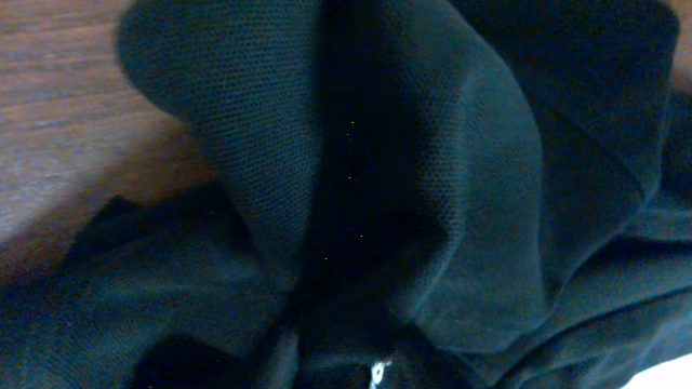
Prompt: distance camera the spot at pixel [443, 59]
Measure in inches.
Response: 3.3 in.

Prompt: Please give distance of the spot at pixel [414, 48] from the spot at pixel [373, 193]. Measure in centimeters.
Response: 3.8 cm.

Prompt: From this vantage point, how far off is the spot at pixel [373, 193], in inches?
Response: 3.8 in.

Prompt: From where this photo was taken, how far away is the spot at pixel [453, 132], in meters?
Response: 0.082 m.

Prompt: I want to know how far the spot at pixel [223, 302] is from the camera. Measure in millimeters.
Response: 120 mm.

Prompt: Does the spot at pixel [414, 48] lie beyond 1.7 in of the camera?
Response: Yes.

